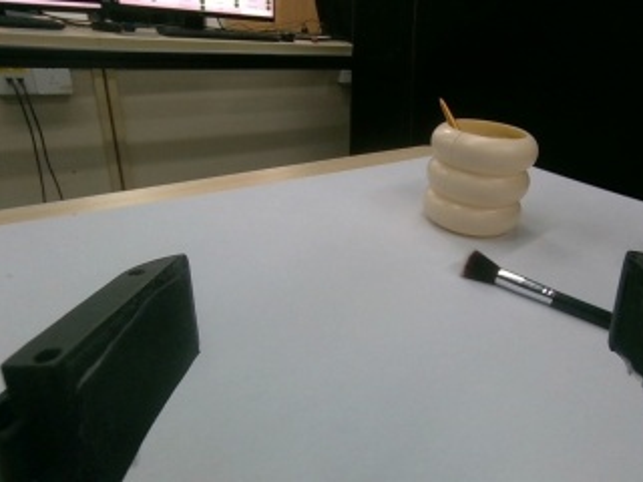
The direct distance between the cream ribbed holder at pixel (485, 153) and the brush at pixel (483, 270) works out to 10.8 cm.
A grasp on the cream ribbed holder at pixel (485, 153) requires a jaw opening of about 9.3 cm.
